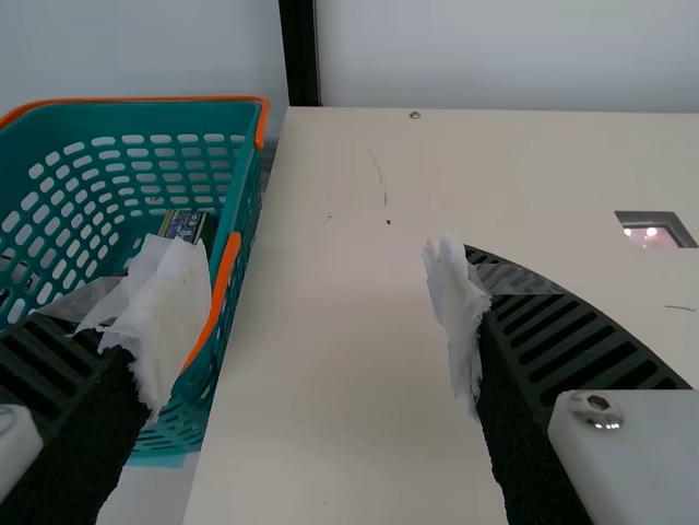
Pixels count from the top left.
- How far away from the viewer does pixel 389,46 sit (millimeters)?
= 565
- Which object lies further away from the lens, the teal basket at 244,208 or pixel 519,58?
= pixel 519,58
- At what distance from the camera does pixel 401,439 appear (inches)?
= 11.6
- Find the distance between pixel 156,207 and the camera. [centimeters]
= 58.9
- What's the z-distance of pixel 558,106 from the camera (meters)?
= 0.606
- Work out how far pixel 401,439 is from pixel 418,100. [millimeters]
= 478
